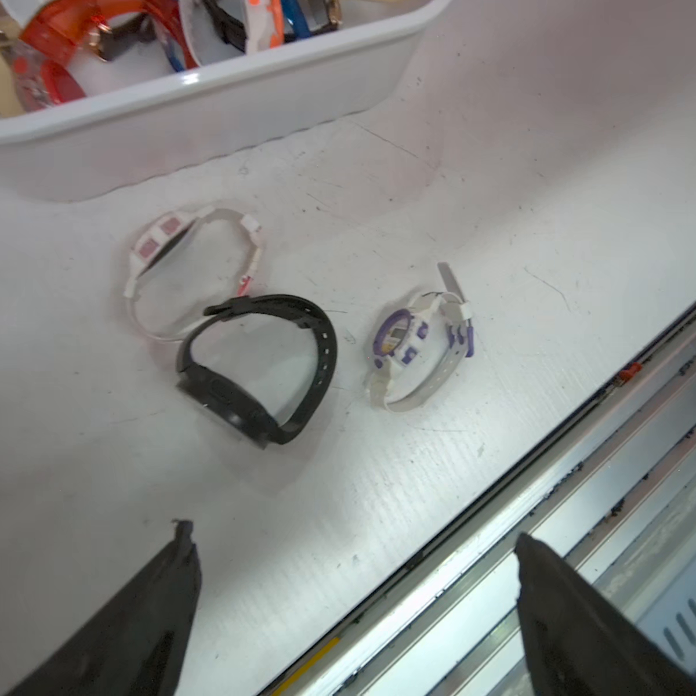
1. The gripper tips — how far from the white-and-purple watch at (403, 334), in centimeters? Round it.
Something like 10 centimetres.
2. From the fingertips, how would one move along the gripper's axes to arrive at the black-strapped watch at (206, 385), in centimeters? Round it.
Roughly 5 centimetres to the left, 1 centimetre up and 6 centimetres forward.
